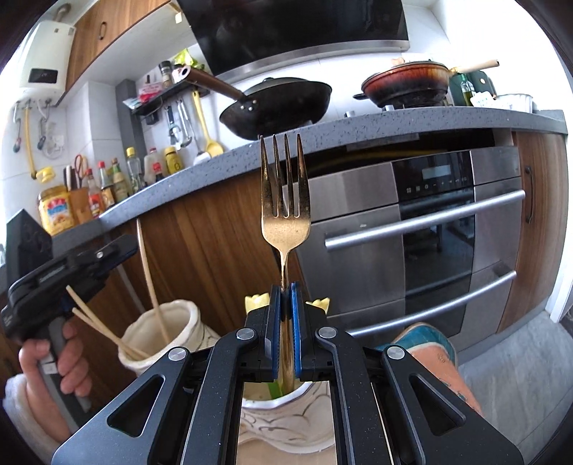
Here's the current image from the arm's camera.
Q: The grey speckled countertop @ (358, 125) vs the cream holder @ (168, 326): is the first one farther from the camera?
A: yes
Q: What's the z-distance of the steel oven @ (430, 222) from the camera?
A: 12.5 inches
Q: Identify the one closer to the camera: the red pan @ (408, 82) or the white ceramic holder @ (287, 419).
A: the white ceramic holder
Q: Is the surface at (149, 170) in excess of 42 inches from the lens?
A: no
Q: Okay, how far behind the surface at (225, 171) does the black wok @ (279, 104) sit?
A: 5.8 inches
